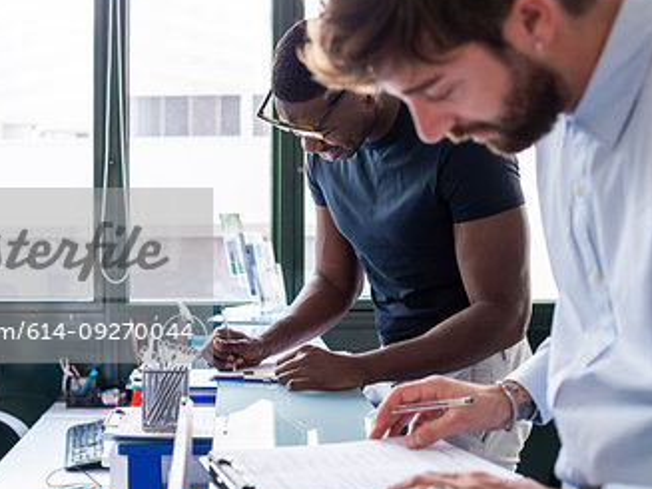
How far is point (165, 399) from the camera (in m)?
1.70
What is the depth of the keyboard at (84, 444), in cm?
275.4
